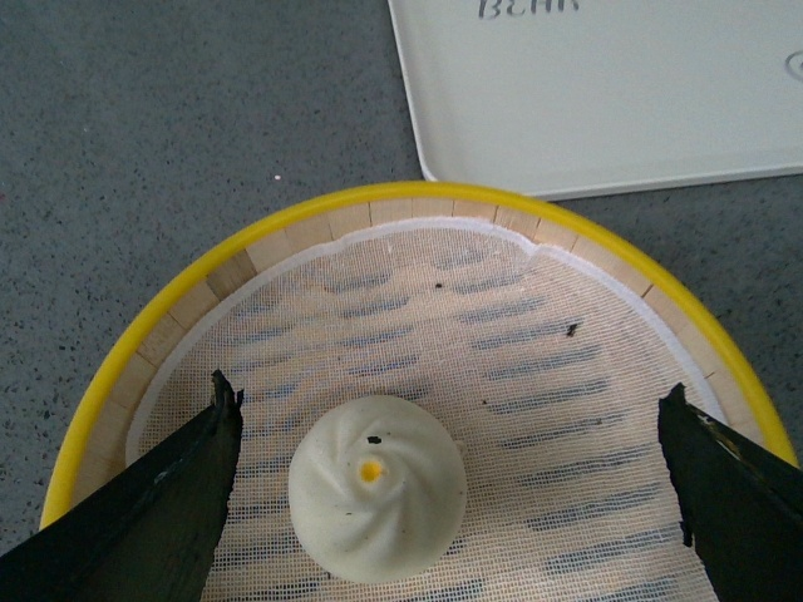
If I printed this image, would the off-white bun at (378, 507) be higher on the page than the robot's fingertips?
no
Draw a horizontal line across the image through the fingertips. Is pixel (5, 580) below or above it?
below
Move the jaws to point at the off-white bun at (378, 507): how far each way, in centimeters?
1.5 cm to the left; 5.2 cm down
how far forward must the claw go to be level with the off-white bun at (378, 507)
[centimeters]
1.8 cm
